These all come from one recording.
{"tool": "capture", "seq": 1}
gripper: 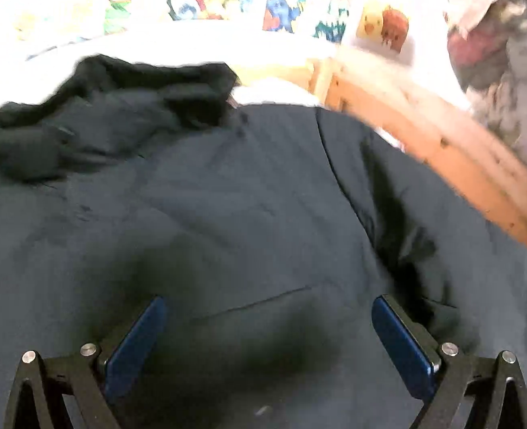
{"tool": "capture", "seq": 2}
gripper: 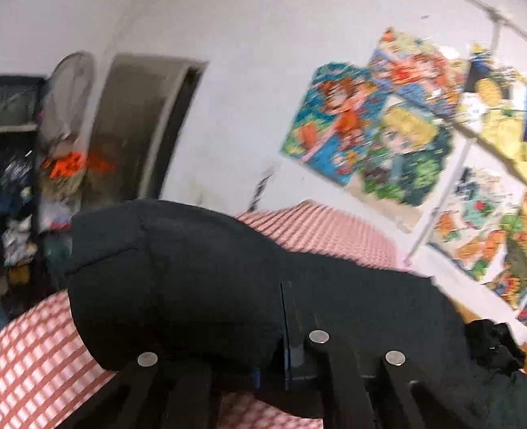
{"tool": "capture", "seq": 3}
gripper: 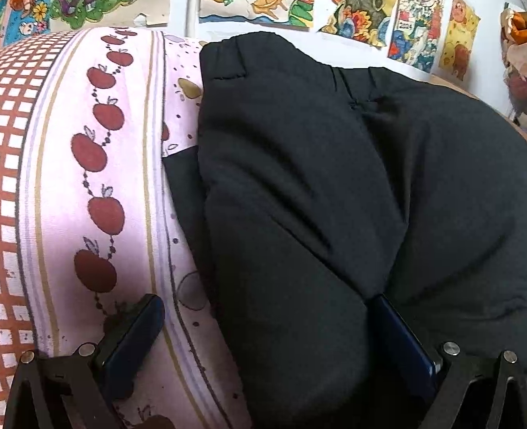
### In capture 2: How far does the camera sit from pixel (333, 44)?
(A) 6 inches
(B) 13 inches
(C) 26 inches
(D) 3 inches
(C)

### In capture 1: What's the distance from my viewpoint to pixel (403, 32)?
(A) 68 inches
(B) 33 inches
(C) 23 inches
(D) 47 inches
(C)

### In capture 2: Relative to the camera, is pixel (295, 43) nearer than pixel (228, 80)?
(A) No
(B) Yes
(B)

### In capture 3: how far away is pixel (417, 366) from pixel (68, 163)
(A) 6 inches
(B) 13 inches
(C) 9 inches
(A)

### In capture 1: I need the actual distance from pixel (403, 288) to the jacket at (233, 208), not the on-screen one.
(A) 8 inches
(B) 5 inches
(B)

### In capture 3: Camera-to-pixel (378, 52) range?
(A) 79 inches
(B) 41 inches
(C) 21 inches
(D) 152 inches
(C)

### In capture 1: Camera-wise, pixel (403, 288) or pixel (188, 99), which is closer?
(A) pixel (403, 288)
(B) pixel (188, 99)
(A)

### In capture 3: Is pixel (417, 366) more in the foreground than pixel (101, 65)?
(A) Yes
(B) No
(A)

